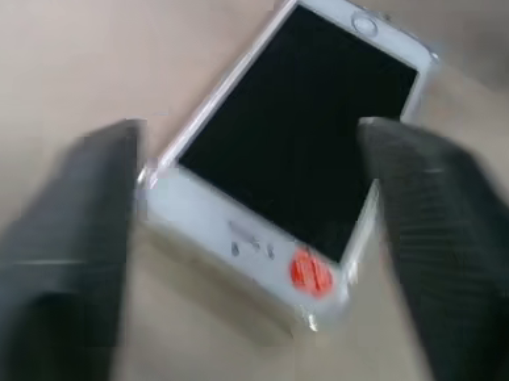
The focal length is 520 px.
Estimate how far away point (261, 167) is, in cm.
13.9
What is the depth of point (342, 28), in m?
0.18
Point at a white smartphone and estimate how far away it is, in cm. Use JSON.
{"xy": [261, 184], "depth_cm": 13.6}
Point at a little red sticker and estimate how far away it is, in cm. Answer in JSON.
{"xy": [311, 276], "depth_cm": 12.3}
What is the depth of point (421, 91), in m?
0.17
